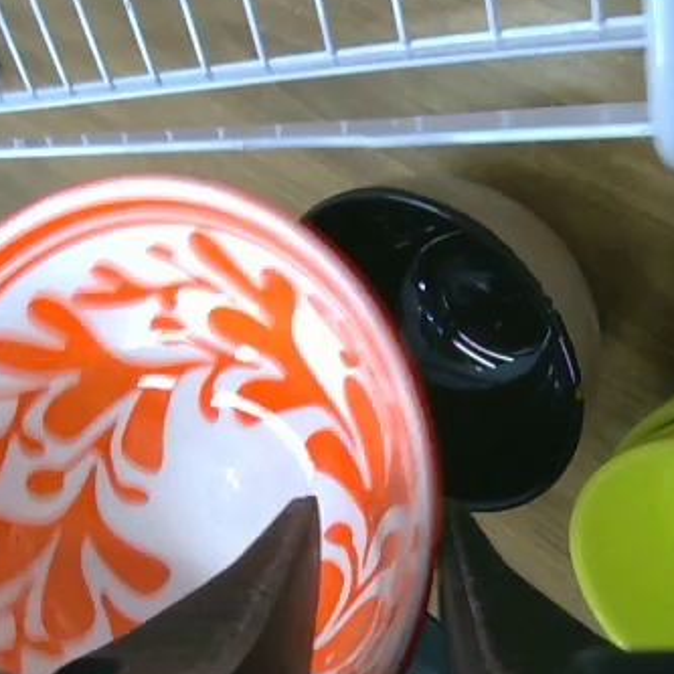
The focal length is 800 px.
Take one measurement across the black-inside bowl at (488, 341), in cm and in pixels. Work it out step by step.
Real size ≈ 10.0 cm
Opposite edges: (390, 189), (546, 487)
Size in the image = √((546 - 390)² + (487 - 189)²) = 336 px
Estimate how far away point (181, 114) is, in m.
0.34
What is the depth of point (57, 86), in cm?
37.2
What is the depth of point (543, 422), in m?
0.26
